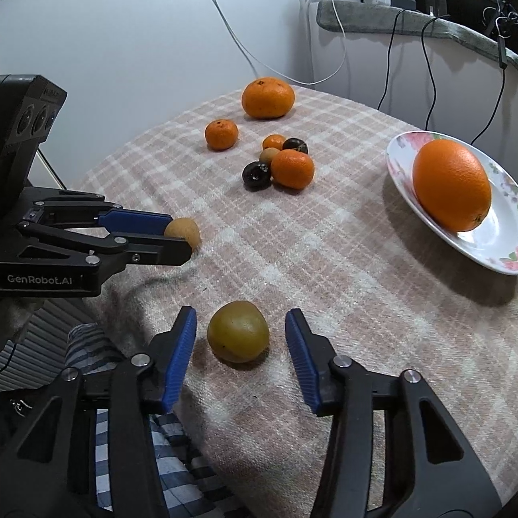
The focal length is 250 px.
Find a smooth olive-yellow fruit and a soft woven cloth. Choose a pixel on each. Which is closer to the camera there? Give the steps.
Smooth olive-yellow fruit: pixel (238, 332), depth ≈ 11.5 cm
Soft woven cloth: pixel (336, 279), depth ≈ 15.0 cm
Depths: 11.5 < 15.0
Answer: smooth olive-yellow fruit
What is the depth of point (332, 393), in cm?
6.6
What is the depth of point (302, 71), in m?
0.49
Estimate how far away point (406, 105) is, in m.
0.36
